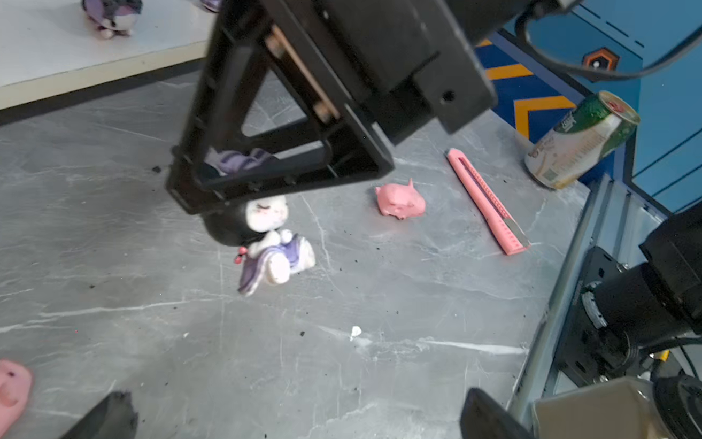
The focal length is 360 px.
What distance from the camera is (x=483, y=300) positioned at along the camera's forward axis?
37.0 cm

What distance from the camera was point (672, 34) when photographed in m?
0.539

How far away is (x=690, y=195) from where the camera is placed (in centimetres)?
61.8

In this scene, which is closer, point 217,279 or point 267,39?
point 267,39

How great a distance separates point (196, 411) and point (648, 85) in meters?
0.701

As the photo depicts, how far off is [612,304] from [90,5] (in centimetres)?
51.6

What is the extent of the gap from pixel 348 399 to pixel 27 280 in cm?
22.5

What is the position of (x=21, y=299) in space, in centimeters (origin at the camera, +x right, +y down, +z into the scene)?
(-20.3, 4.6, 19.4)

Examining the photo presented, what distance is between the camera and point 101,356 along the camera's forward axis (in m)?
0.200

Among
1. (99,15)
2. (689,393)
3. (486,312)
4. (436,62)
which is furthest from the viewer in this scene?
(486,312)

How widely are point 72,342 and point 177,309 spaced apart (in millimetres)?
62

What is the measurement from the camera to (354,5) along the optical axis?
0.269 ft

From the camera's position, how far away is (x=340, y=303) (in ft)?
0.973

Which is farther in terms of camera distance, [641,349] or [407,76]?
[641,349]

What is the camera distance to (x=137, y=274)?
233 mm

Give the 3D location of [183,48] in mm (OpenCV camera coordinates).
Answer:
(-145, -138, 287)

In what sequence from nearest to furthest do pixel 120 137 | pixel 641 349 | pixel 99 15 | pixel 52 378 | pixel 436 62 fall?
pixel 436 62
pixel 52 378
pixel 99 15
pixel 120 137
pixel 641 349

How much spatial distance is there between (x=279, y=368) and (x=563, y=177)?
0.451m

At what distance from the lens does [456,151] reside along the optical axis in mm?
481

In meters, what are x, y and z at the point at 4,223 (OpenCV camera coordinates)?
(-0.233, 0.003, 0.209)

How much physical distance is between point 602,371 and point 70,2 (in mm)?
555

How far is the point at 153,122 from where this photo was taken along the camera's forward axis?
1.010 feet
